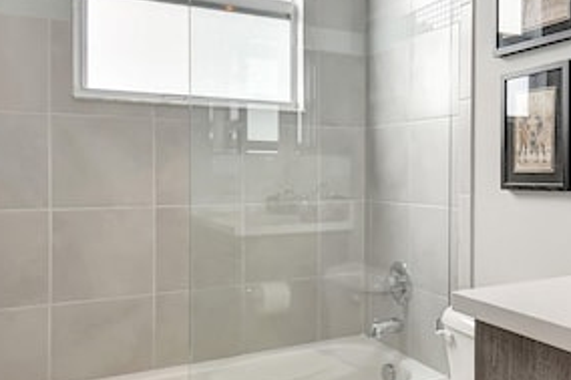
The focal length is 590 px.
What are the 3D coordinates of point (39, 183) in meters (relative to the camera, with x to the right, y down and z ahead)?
(-0.84, -0.01, 2.39)

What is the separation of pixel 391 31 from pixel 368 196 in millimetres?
622

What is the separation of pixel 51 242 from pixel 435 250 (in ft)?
4.57

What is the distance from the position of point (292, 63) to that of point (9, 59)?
99 cm

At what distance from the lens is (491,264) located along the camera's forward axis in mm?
1765

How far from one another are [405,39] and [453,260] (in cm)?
84

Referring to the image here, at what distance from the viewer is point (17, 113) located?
7.80 feet

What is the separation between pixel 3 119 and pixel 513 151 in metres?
1.77

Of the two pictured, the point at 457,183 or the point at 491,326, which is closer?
the point at 491,326

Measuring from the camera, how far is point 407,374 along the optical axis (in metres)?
2.09

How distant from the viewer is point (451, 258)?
2.00 metres

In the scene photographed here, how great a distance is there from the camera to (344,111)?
2211 millimetres

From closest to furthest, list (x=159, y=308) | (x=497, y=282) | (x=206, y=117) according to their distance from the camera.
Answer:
(x=497, y=282)
(x=206, y=117)
(x=159, y=308)

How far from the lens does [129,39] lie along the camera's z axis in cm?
254

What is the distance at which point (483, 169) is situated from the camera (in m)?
1.81

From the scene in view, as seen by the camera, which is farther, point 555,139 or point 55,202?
point 55,202

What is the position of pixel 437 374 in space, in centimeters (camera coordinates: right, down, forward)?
(55, 68, 205)

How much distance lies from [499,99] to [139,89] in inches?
56.7

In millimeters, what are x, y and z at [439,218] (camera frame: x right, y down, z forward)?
(556, 101, 2054)

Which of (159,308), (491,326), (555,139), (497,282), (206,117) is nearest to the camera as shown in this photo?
(491,326)

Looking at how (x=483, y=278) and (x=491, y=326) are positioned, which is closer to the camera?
(x=491, y=326)

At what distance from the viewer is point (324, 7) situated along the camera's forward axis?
7.15 feet

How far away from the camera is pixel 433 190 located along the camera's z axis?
6.81ft
